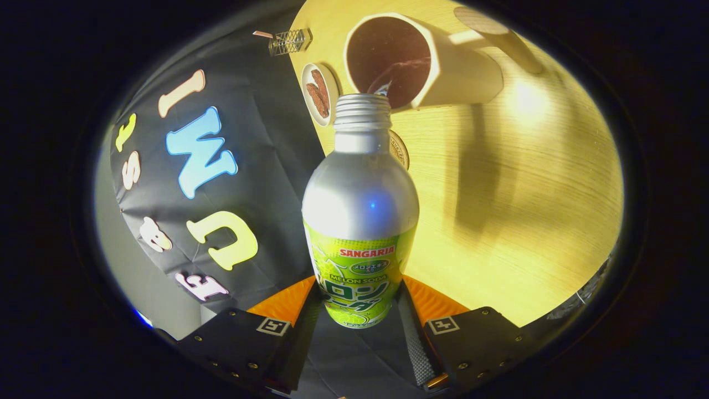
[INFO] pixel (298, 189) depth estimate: 70.4cm
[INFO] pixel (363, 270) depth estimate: 8.9cm
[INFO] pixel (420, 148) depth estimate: 24.4cm
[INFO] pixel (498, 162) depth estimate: 14.7cm
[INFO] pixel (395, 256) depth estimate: 9.1cm
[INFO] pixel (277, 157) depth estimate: 63.1cm
